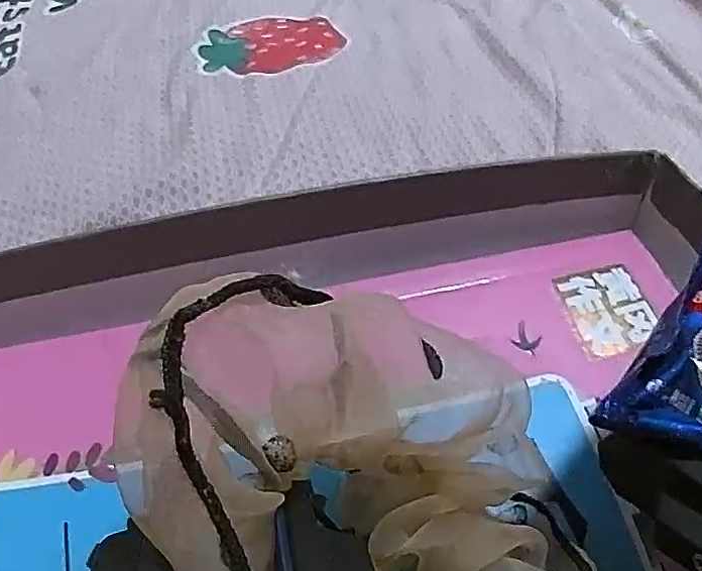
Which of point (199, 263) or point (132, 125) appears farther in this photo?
point (132, 125)

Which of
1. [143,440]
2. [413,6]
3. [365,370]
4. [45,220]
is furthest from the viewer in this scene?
[413,6]

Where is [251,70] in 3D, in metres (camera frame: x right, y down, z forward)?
(-0.044, -0.101, 0.277)

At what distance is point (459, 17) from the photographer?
1.083 ft

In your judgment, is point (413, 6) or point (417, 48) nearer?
point (417, 48)

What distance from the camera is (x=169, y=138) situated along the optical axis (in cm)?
24.2

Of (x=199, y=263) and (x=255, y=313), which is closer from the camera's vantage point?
(x=255, y=313)

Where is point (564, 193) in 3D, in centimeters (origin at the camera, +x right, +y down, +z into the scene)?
(7.4, -3.2, 20.5)

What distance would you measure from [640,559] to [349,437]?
0.324 ft

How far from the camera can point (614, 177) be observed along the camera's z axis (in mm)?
207

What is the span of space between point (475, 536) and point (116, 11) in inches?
12.74

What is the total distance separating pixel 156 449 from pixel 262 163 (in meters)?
0.170

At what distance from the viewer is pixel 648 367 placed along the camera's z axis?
4.59 inches

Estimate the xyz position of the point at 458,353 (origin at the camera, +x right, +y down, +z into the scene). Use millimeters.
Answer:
(20, 12, 114)

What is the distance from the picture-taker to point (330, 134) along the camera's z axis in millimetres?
250

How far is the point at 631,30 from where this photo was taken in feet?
1.108

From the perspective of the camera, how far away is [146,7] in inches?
12.33

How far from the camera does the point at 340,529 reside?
97 millimetres

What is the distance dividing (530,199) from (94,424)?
154mm

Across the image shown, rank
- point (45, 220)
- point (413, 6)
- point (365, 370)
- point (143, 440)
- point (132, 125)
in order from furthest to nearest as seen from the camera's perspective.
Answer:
point (413, 6) → point (132, 125) → point (45, 220) → point (365, 370) → point (143, 440)

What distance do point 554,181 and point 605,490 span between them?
0.335 ft

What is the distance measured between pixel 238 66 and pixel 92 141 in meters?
0.081

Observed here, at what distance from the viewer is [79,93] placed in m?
0.259
